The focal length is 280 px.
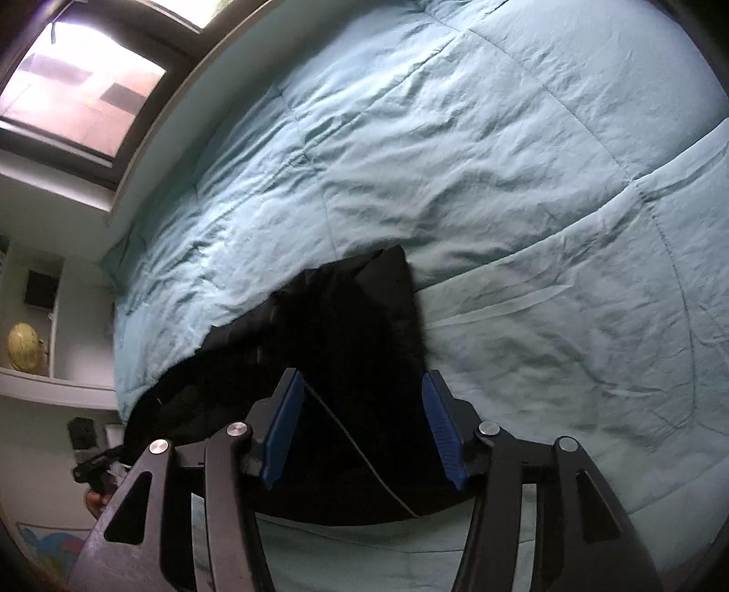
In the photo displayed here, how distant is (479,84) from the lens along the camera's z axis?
271 millimetres

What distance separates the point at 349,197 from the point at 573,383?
0.377 meters

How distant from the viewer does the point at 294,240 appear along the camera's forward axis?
445 mm

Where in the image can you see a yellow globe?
(25, 348)

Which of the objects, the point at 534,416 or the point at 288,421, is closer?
the point at 288,421

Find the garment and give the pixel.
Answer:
(356,318)

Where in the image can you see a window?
[82,91]

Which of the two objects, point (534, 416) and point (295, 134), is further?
point (295, 134)

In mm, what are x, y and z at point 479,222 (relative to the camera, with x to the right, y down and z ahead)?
(131, -94, 289)

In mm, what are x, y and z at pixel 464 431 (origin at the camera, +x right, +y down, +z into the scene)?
(30, 37, 73)

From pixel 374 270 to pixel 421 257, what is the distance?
60mm

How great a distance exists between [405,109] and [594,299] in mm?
366

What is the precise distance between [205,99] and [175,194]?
32.9 cm

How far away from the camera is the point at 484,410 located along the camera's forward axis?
0.252 metres

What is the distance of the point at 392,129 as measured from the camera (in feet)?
1.202

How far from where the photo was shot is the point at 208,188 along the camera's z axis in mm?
637

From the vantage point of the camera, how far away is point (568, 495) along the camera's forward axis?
0.141 feet

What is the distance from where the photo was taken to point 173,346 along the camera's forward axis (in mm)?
612

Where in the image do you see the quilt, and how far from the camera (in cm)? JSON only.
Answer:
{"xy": [501, 181], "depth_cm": 27.2}

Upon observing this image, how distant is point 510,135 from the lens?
0.849 ft

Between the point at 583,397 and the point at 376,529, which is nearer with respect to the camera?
the point at 583,397
